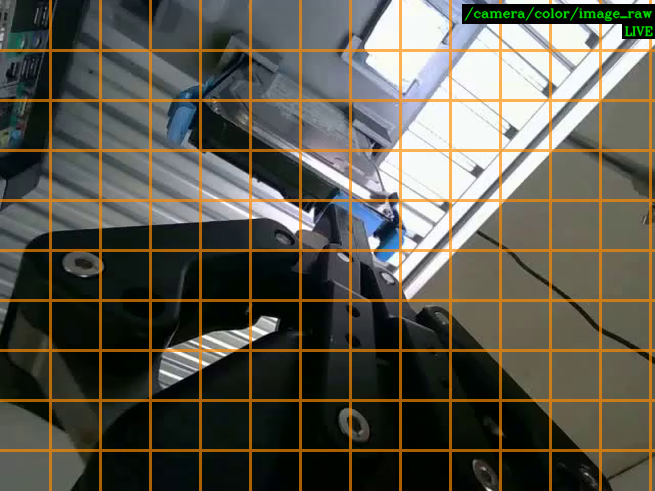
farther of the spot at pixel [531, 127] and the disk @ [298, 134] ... spot at pixel [531, 127]
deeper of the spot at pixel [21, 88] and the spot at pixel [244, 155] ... spot at pixel [21, 88]
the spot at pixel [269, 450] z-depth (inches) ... 2.4
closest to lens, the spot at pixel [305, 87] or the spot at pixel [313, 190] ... spot at pixel [313, 190]
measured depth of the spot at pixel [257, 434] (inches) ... 2.5
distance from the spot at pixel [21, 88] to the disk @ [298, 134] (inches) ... 8.4
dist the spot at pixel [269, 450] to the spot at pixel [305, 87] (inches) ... 10.8
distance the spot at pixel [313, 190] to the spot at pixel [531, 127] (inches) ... 9.0
